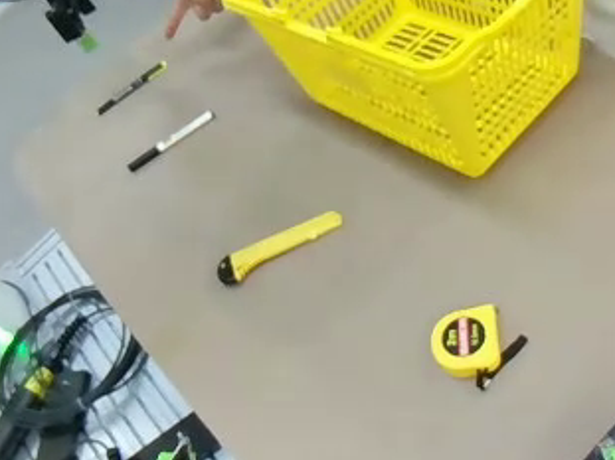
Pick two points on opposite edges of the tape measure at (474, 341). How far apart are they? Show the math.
Actual size ≈ 6.5 cm
Opposite edges: (447, 372), (497, 315)
Size in pixels = √((497 − 447)² + (372 − 315)²) = 76 px
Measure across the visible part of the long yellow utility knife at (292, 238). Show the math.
Actual size ≈ 14.3 cm
Opposite edges: (220, 275), (341, 215)
Size in pixels = √((341 − 220)² + (275 − 215)²) = 135 px
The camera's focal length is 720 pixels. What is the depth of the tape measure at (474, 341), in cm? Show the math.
Distance from the camera = focal length × actual size / size in pixels = 720 × 6.5 / 76 = 61.6 cm
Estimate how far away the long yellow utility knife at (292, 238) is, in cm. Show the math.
Distance from the camera = focal length × actual size / size in pixels = 720 × 14.3 / 135 = 76.3 cm
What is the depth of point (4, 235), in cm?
247.0
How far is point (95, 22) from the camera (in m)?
3.262
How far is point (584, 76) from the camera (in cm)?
77.5
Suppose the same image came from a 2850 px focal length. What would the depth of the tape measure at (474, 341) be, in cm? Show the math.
Distance from the camera = focal length × actual size / size in pixels = 2850 × 6.5 / 76 = 243.8 cm
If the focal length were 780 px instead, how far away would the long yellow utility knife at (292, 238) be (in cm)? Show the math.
Distance from the camera = focal length × actual size / size in pixels = 780 × 14.3 / 135 = 82.6 cm
